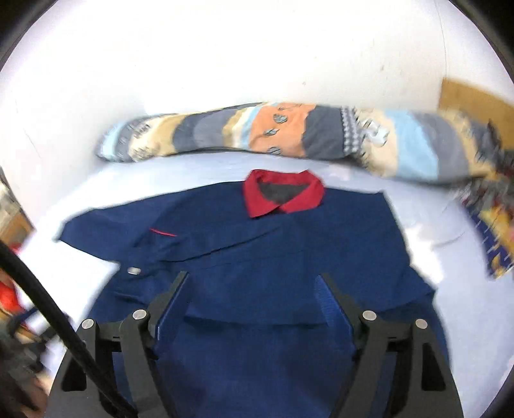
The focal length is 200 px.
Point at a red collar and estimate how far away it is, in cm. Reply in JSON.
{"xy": [257, 205], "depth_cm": 39.8}
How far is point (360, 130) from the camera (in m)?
0.444
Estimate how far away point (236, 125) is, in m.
0.581
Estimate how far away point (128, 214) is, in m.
0.444
